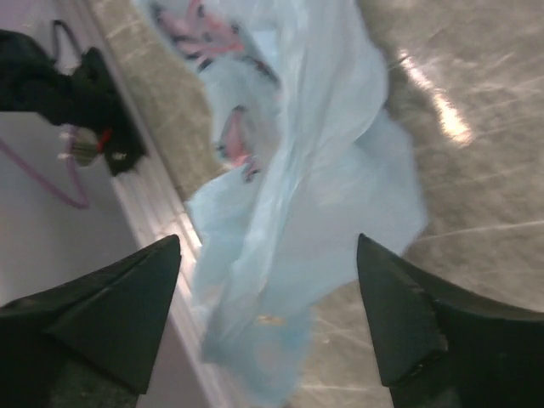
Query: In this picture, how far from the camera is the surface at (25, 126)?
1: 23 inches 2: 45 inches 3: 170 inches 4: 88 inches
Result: 1
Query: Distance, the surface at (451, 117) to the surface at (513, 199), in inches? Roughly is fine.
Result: 3 inches
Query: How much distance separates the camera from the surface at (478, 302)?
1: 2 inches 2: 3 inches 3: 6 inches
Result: 2
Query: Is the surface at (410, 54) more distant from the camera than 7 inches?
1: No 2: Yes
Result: 2
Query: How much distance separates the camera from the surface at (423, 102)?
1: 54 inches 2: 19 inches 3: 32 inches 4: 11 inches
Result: 4
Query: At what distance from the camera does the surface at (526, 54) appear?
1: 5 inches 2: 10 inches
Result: 2
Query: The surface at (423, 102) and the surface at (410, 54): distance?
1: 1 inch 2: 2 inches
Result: 2
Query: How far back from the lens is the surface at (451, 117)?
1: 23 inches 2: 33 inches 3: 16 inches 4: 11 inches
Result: 4
